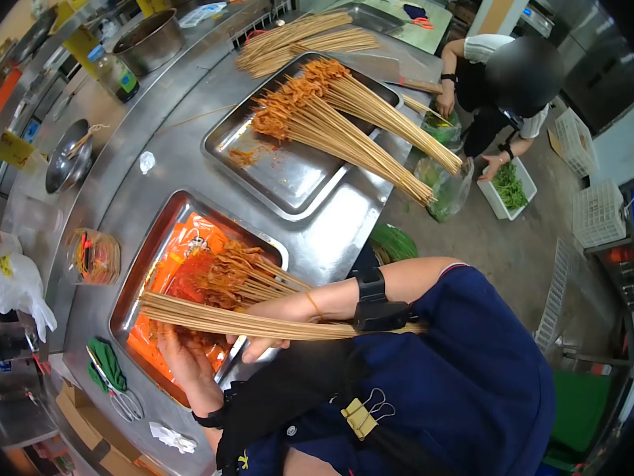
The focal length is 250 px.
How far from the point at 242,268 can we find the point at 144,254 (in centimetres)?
23.7

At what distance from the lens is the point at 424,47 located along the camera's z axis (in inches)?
28.00

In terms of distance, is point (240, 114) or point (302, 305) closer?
point (302, 305)

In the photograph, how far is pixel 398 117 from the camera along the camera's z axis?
0.406m

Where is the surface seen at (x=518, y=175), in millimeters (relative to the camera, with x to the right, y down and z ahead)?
(1197, -364, 1042)

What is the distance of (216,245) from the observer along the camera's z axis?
437 mm

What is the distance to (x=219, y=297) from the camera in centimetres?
39.6

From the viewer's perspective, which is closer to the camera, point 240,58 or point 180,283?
point 180,283

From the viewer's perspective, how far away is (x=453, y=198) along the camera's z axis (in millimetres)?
1026

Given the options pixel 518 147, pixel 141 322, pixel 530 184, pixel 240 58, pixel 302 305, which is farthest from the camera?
pixel 530 184

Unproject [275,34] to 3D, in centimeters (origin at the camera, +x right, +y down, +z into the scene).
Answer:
(-11.7, -61.3, 54.1)

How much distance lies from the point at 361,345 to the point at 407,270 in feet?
0.391

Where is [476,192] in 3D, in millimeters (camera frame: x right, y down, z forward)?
(863, -240, 1095)

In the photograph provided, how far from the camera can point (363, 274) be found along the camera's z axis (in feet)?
1.002

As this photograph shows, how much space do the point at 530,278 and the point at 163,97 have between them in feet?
6.477

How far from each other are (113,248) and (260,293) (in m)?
0.387

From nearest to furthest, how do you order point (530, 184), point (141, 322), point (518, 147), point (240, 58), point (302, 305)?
point (302, 305)
point (141, 322)
point (240, 58)
point (518, 147)
point (530, 184)

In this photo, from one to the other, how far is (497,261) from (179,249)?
4.731 feet

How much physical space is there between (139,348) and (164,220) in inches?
11.63

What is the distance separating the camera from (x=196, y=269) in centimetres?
44.2

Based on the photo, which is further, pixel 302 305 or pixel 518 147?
pixel 518 147

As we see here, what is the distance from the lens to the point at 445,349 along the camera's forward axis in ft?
0.580

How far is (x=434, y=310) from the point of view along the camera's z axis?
25.5 centimetres
